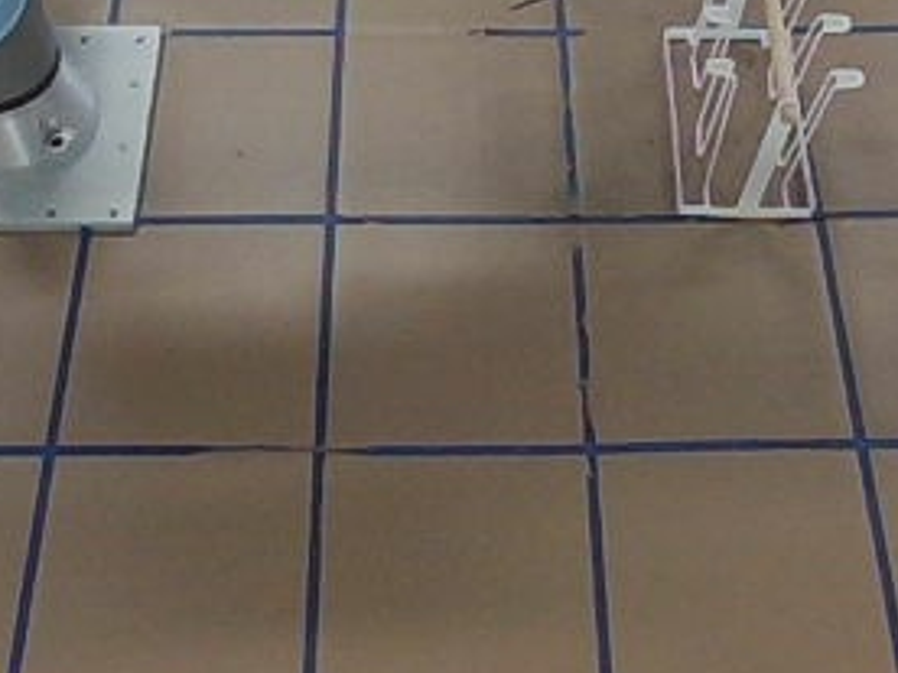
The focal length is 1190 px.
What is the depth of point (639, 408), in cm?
108.2
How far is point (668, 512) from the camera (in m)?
1.03
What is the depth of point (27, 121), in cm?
115.0
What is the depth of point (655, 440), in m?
1.06
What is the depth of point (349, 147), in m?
1.23
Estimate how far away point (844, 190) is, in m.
1.19
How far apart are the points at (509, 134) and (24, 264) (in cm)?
49.9
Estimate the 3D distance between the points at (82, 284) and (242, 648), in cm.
38.8
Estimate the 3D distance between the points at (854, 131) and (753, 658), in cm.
55.2
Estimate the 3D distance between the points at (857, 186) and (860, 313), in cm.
14.3
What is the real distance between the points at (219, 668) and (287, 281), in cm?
36.2
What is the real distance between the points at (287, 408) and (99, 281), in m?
0.23
